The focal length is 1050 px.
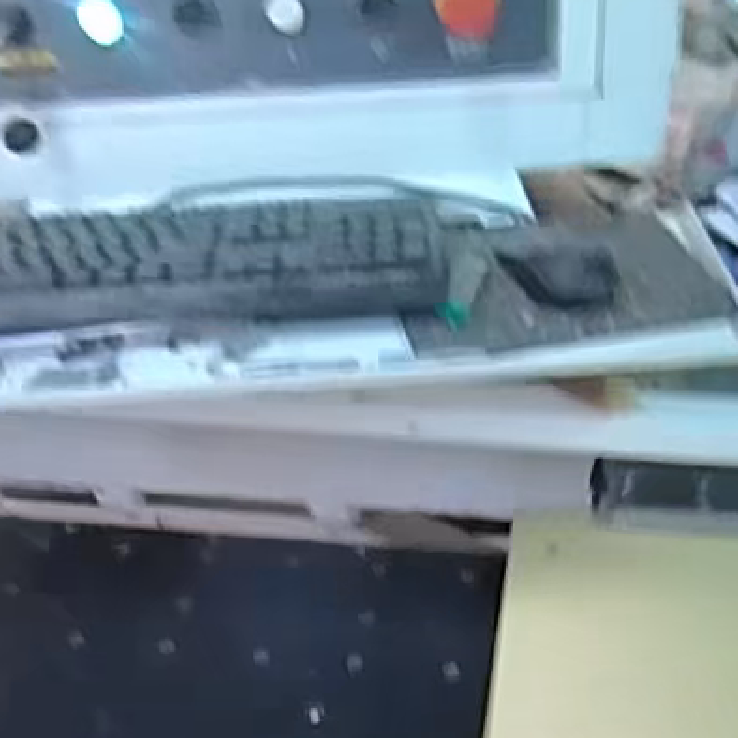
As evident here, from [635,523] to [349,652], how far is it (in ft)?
0.86

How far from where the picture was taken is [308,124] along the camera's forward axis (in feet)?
2.79

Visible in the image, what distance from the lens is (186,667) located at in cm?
75.8

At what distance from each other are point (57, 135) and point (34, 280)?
149 millimetres

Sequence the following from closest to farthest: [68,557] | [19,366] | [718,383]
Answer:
[19,366]
[718,383]
[68,557]

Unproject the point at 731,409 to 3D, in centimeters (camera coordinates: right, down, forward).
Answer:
(27.8, 3.1, 78.7)

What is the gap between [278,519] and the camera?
1.29m

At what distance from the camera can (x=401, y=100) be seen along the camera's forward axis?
0.83m

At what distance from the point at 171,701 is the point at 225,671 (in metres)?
0.04

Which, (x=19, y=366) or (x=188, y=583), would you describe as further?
(x=188, y=583)

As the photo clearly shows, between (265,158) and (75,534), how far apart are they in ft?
1.14

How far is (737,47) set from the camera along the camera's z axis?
841 mm

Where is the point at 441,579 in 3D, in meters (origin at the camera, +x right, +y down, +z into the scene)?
(0.058, 0.168, 0.818)

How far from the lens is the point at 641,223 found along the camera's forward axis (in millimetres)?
816

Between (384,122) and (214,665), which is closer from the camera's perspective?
(214,665)

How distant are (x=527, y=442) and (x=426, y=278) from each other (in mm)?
153

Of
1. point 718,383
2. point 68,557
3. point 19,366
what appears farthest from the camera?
point 68,557

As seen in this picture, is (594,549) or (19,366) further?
(594,549)

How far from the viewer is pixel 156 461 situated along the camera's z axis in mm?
1270

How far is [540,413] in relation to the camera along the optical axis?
788 mm

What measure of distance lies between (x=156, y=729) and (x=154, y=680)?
0.145 ft

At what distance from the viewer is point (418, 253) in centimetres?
75.3

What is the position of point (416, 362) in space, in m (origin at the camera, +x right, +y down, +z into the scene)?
(0.031, -0.003, 0.663)
